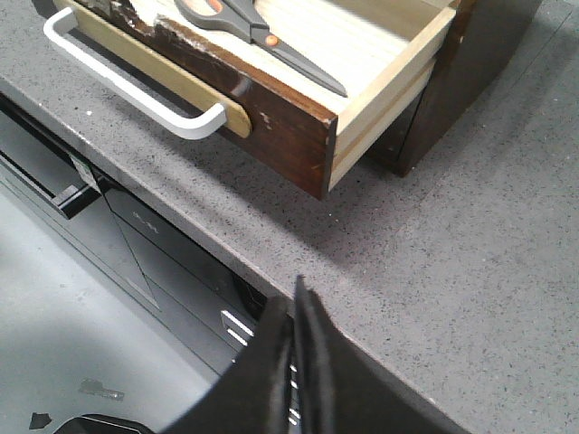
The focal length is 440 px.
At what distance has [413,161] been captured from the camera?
44.2cm

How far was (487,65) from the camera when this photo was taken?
0.452 m

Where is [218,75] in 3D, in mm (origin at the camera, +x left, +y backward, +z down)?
(42, -277, -81)

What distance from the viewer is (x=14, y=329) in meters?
1.221

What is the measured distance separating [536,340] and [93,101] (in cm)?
48.7

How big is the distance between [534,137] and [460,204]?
0.452ft

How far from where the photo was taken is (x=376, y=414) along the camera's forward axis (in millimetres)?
65

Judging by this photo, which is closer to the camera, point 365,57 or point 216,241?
point 365,57

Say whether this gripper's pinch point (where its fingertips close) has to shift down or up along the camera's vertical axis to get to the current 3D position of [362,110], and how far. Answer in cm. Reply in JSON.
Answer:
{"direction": "up", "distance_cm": 8.9}

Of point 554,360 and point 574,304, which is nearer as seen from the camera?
point 554,360

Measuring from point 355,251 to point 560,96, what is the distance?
1.121ft

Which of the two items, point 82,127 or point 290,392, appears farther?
point 82,127

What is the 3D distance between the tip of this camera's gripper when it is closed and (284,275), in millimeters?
270

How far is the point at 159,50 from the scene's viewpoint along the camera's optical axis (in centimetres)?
30.3

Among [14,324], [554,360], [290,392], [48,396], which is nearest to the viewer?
[290,392]

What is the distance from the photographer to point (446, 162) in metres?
0.466

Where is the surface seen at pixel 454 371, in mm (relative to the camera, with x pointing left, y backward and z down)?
(-129, -346, 127)

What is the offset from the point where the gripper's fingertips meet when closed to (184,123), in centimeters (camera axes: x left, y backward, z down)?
(6.9, -16.9, -8.5)

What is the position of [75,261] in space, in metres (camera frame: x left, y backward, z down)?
(0.630, -1.338, 0.165)

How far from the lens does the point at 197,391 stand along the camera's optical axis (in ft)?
3.765

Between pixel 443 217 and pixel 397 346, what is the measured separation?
139 millimetres

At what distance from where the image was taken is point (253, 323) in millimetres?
566

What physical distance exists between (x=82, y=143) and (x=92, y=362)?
0.900 metres

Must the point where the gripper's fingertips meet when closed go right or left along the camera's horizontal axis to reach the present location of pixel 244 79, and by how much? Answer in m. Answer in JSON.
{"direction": "left", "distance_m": 0.028}

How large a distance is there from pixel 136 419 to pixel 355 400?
121.5 centimetres

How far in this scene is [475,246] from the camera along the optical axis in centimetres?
41.0

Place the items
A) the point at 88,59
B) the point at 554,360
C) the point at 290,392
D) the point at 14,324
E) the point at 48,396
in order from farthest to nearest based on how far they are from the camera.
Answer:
the point at 14,324, the point at 48,396, the point at 554,360, the point at 88,59, the point at 290,392
